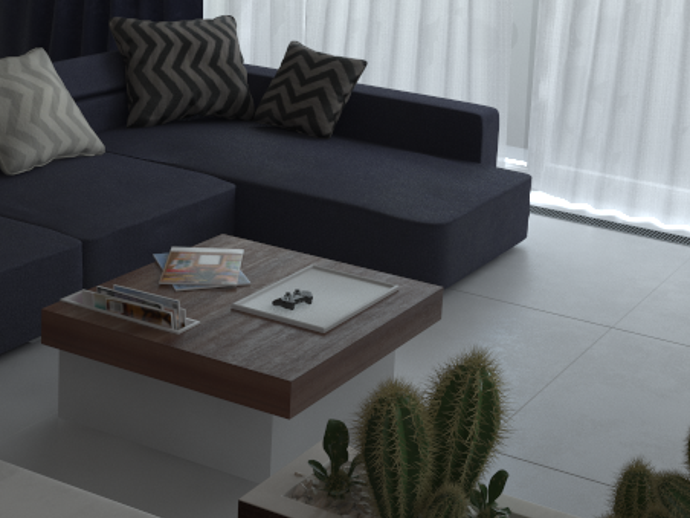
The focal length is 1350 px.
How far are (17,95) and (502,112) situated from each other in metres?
2.22

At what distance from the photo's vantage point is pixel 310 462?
1.58 metres

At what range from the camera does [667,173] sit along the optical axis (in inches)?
226

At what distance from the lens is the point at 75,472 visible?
12.0 feet

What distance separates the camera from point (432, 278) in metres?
4.84

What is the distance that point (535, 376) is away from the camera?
4.29 meters

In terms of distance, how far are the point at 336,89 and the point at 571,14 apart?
1.08 metres

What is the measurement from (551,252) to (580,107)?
33.0 inches

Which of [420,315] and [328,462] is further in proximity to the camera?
[420,315]

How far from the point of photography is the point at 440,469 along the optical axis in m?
1.54

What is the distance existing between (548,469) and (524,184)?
182cm

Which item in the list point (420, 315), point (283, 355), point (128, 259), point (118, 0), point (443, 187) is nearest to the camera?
point (283, 355)

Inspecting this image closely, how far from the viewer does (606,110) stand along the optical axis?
5.85 m

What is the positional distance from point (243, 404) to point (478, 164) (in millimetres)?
2301

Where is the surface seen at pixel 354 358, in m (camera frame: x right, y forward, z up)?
(0.03, 3.64, -0.26)

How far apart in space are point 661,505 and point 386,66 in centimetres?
522

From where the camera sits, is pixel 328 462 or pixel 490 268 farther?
pixel 490 268

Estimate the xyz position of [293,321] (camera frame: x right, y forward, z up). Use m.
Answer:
(-0.13, 3.71, -0.16)

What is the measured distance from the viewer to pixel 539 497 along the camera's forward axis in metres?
3.58

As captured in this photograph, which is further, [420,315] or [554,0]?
[554,0]

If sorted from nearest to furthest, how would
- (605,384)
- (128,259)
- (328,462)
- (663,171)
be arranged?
(328,462) → (605,384) → (128,259) → (663,171)

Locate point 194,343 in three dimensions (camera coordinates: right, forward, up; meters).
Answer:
(-0.38, 3.58, -0.21)

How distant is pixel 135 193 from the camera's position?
488 centimetres
